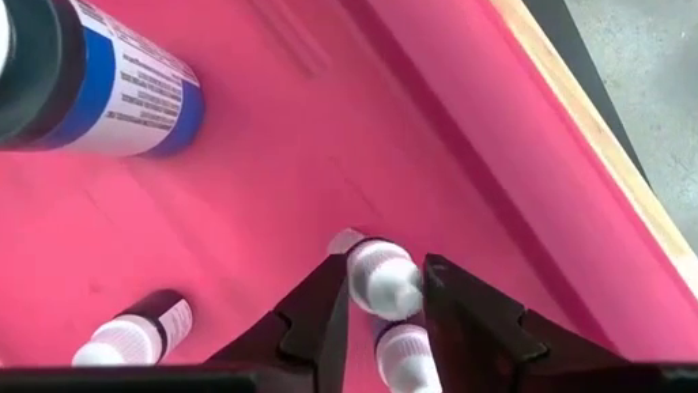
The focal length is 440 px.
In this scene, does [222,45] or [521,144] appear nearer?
[521,144]

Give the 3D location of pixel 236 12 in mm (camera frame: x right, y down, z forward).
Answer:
(-37, -60, 143)

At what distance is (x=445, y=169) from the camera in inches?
5.74

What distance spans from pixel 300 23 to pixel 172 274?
94 millimetres

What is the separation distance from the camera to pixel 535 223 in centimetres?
12.6

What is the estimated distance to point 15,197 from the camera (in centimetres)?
14.8

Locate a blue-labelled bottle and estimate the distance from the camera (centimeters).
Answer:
[83,74], 7.9 centimeters

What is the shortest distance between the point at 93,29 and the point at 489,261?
128mm

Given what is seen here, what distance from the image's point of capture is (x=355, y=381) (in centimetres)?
15.2

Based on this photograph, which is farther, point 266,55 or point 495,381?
point 266,55

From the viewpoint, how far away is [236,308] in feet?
0.494

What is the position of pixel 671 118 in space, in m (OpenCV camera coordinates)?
(0.705, -0.170, 0.956)

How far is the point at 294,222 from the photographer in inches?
5.85

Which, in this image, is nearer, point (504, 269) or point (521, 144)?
point (521, 144)

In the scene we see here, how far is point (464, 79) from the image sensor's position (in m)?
0.117

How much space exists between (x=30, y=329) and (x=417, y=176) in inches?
5.65

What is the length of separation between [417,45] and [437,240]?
6.3 cm

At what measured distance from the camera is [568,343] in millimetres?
64
